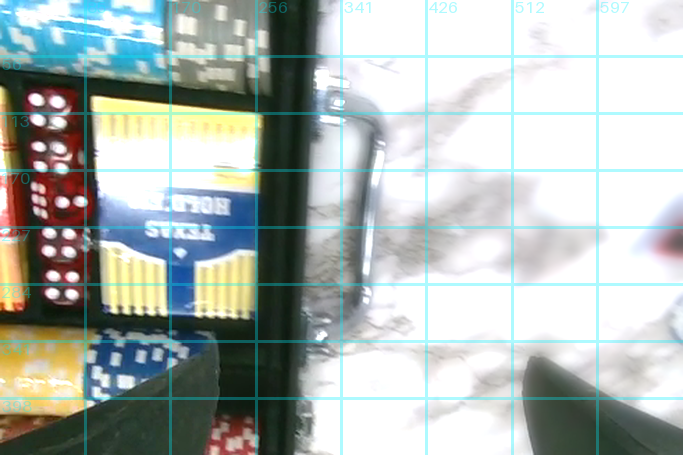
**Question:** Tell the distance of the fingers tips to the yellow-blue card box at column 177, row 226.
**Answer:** 13.0 cm.

